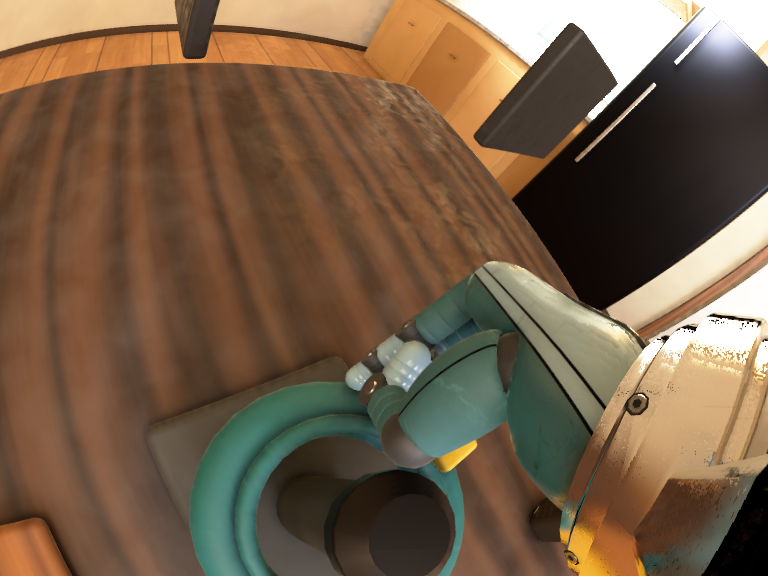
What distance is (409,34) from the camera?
2091 mm

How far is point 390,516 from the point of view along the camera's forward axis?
7.8 centimetres

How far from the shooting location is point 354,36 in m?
2.481

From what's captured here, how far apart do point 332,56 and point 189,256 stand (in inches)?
111.90

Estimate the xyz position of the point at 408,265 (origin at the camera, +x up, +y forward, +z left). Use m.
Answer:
(0.022, 0.321, -0.024)

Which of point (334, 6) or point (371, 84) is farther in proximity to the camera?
point (334, 6)

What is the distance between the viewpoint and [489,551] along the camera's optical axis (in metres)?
0.203

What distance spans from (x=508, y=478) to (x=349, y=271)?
233mm

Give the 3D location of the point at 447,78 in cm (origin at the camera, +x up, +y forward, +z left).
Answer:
(147.2, 199.5, -44.6)

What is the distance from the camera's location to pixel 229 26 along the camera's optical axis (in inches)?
71.39

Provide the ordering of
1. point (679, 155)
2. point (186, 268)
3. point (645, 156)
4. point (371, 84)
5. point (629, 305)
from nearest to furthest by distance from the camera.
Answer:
point (186, 268), point (371, 84), point (679, 155), point (645, 156), point (629, 305)

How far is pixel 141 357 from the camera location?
169 mm

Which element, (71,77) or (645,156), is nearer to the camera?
(71,77)

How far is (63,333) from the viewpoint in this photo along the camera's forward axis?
0.472ft

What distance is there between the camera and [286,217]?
28.0 cm

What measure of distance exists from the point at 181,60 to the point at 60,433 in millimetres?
2253

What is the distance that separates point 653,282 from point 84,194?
2.696 metres

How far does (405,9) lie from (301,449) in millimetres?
2994

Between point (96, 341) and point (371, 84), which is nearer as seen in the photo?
point (96, 341)

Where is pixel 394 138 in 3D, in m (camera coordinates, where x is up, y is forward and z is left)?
(0.213, 0.441, -0.015)

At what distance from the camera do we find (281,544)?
5.50 inches

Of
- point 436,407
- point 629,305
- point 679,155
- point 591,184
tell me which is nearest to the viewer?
point 436,407

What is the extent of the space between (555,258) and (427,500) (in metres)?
1.827
